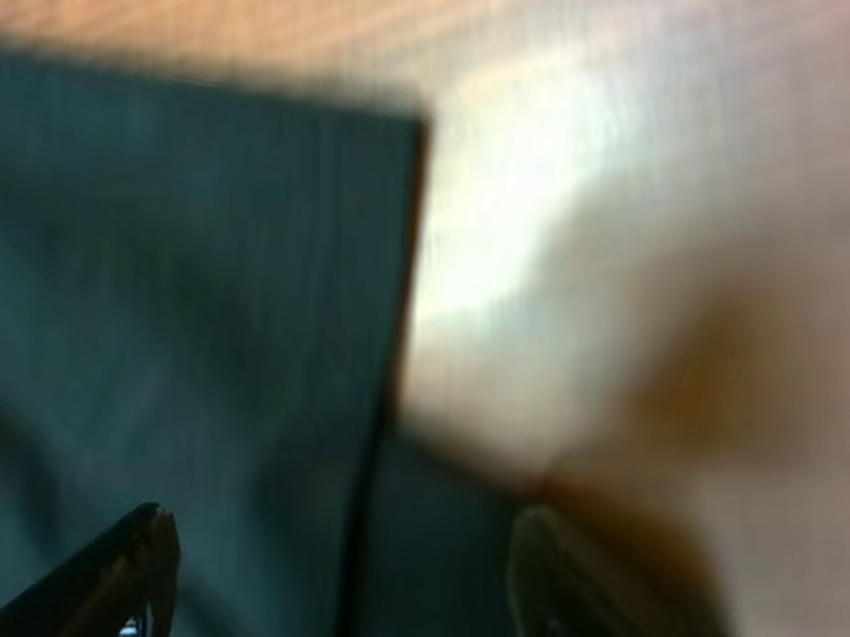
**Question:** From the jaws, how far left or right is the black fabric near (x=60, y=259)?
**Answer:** About 3.2in to the left, I think.

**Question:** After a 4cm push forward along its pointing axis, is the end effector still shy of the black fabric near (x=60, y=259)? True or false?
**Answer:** True.

